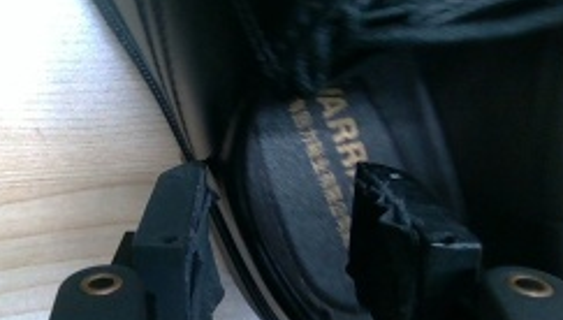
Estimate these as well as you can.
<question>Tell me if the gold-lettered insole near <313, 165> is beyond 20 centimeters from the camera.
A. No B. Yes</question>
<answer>A</answer>
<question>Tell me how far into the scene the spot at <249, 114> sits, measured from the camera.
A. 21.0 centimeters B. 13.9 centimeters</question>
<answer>B</answer>
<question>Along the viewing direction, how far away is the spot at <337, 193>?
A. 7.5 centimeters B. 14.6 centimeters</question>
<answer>B</answer>
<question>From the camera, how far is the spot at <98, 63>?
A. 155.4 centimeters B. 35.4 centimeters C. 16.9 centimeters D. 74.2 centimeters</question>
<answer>C</answer>
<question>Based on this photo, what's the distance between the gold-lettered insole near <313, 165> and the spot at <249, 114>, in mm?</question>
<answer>24 millimeters</answer>
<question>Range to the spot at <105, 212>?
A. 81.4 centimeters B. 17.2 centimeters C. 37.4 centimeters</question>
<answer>B</answer>
